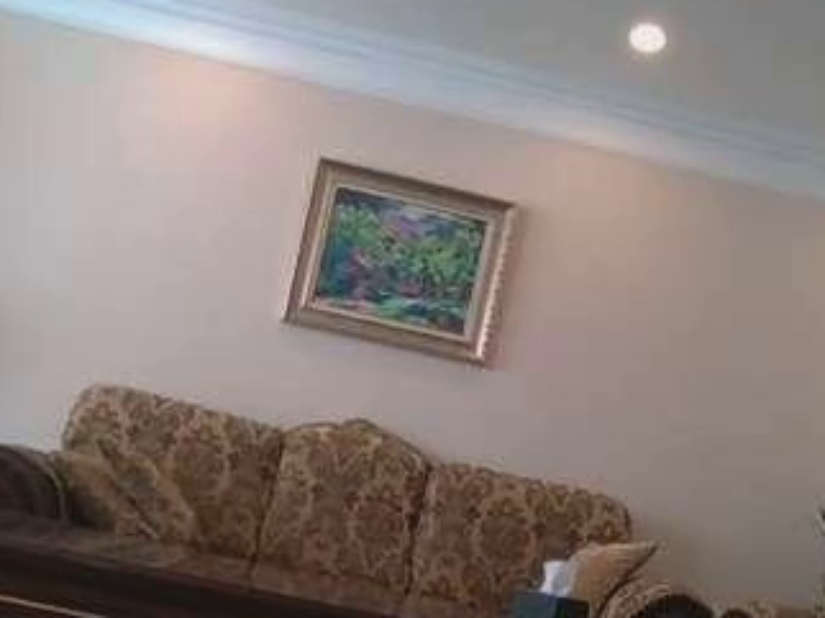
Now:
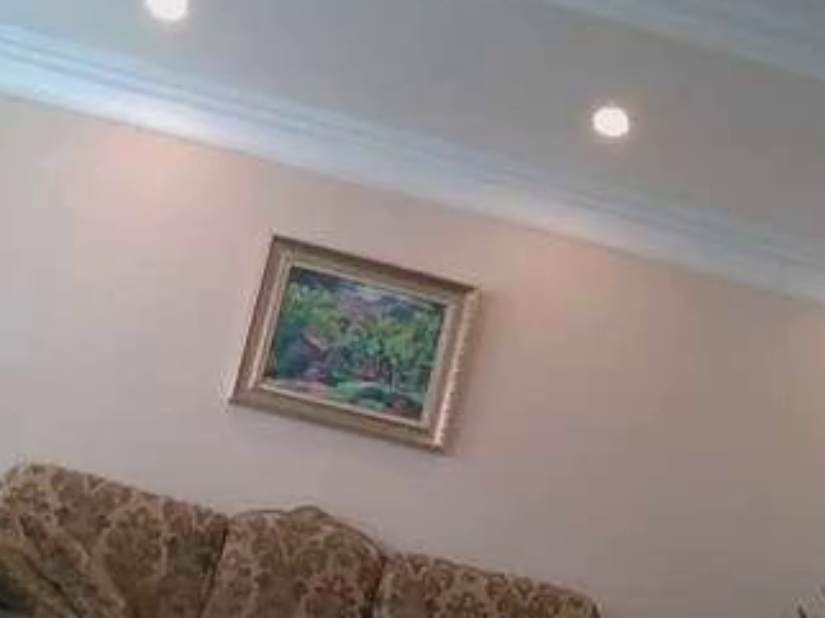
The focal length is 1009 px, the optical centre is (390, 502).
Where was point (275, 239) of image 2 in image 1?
[322, 162]
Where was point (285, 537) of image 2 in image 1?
[337, 449]
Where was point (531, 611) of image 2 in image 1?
[566, 515]
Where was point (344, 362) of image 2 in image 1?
[390, 280]
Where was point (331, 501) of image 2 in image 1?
[379, 413]
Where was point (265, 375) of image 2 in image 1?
[315, 295]
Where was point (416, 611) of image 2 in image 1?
[459, 517]
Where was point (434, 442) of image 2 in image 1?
[475, 355]
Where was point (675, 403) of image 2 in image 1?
[709, 313]
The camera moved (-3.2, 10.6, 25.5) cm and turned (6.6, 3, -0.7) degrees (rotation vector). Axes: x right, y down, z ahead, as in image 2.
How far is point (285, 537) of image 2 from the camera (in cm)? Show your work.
In image 1: (337, 449)
Lens distortion: small
Without the rotation = (337, 449) rotated by (-6.6, -3, 0.7) degrees = (284, 564)
Disparity in y = 564 - 537 = 27 px
Pixels from centre = 564 - 502 = 62 px
Depth = (focal length * move down - pixels from centre * move ahead) / disparity = (1009 * 10.6 - 62 * 25.5) / 27 = (10695.4 - 1581) / 27 = 9114.4 / 27 = 337.6 cm
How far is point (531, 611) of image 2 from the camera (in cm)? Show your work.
In image 1: (566, 515)
Lens distortion: small
Without the rotation = (566, 515) rotated by (-6.6, -3, 0.7) degrees = (512, 633)
Disparity in y = 633 - 611 = 22 px
Pixels from centre = 633 - 502 = 131 px
Depth = (focal length * move down - pixels from centre * move ahead) / disparity = (1009 * 10.6 - 131 * 25.5) / 22 = (10695.4 - 3340.5) / 22 = 7354.9 / 22 = 334.3 cm
